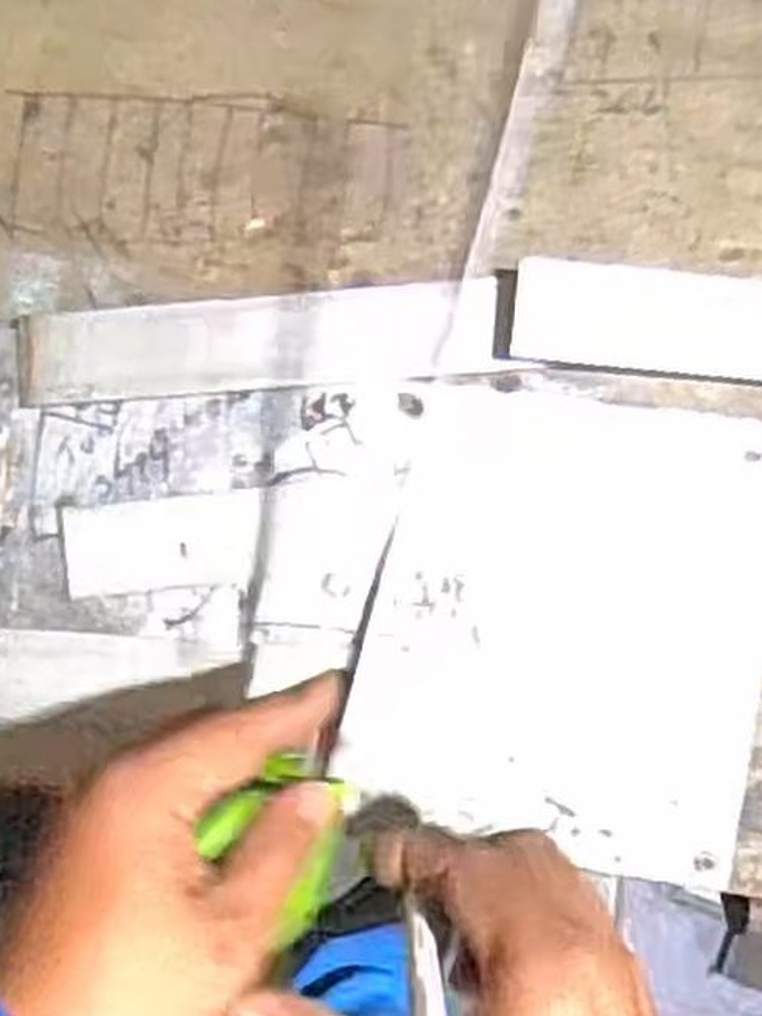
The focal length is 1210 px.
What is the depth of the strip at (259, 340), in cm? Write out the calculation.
Endpoints: (20, 364), (494, 325)
Real span ≈ 19.9 cm
Span in pixels = √((494 − 20)² + (364 − 325)²) = 476 px
Depth = focal length × real span / span in pixels = 1210 × 19.9 / 476 = 50.6 cm
